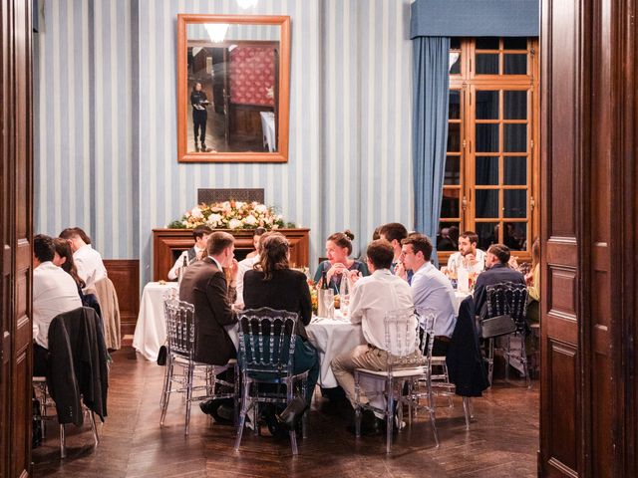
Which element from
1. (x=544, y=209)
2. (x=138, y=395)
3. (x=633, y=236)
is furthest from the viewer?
(x=138, y=395)

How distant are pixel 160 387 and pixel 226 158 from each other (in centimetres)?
340

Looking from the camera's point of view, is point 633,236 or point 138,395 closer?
point 633,236

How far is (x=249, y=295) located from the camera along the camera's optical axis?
537 centimetres

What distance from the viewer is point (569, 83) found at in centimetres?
386

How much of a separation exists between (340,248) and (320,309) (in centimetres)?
96

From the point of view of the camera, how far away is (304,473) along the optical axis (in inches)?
188

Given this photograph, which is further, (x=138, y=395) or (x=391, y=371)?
(x=138, y=395)

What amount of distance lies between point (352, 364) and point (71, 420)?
1758mm

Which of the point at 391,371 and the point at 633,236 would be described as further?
the point at 391,371

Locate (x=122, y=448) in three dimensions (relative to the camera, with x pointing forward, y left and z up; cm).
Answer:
(526, 122, -130)

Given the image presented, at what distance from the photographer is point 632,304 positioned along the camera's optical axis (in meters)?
3.37

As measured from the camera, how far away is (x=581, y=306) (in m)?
3.71

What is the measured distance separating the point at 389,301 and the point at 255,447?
1.23 m

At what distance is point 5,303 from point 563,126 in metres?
2.57

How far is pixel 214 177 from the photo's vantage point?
974 centimetres

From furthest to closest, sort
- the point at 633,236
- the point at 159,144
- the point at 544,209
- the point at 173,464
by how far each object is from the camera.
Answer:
the point at 159,144, the point at 173,464, the point at 544,209, the point at 633,236

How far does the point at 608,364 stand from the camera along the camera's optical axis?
357 cm

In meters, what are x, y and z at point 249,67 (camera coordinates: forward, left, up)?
(9.73, 0.79, 1.96)

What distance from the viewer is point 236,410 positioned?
18.9 ft

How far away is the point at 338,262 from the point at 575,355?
128 inches

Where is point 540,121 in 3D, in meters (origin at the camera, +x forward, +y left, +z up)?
(4.21, -1.10, 0.58)

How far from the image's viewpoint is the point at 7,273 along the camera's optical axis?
11.3ft
